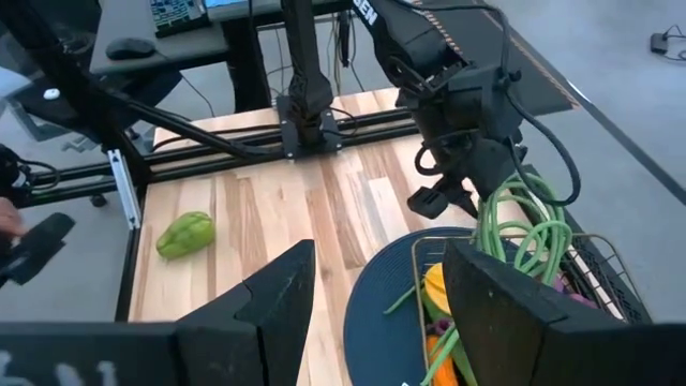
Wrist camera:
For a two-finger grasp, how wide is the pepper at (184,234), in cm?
Roughly 6.6 centimeters
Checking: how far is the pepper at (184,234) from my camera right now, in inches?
Roughly 24.0 inches
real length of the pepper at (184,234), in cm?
Roughly 10.4 centimeters
